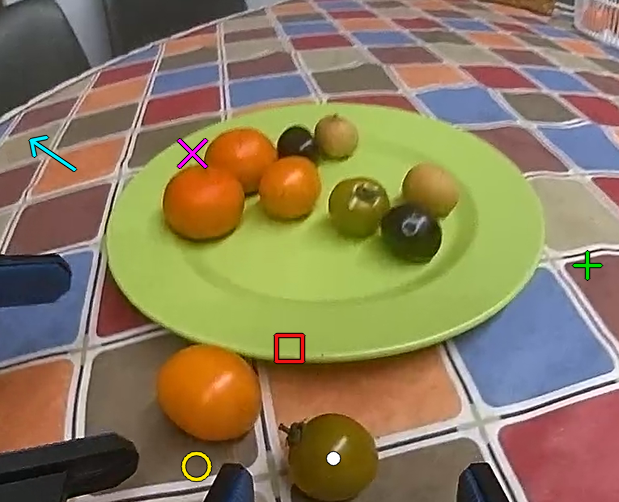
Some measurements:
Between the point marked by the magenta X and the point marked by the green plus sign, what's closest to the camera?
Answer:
the point marked by the green plus sign
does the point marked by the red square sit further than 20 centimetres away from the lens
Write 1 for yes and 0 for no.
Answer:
0
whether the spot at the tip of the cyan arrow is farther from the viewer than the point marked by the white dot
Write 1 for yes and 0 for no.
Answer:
1
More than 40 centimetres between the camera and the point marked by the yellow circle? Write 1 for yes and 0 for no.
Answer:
0
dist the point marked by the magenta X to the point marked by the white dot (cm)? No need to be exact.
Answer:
about 22 centimetres
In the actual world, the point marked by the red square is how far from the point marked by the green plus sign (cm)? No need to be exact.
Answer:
about 17 centimetres
